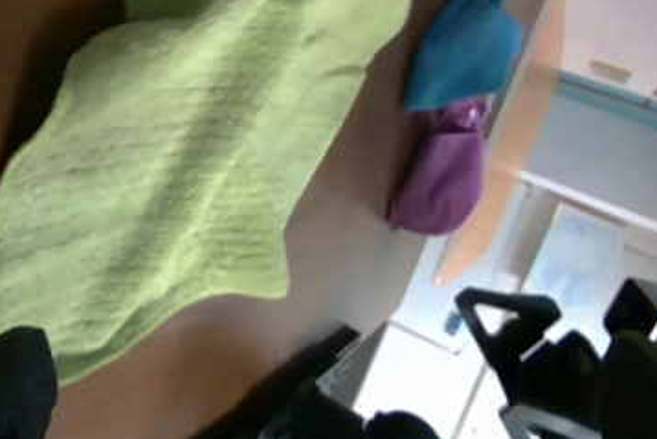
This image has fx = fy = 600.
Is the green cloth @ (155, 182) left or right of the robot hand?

Left.

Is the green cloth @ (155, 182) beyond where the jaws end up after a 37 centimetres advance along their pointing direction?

No.

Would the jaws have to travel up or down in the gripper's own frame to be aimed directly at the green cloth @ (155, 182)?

Down.

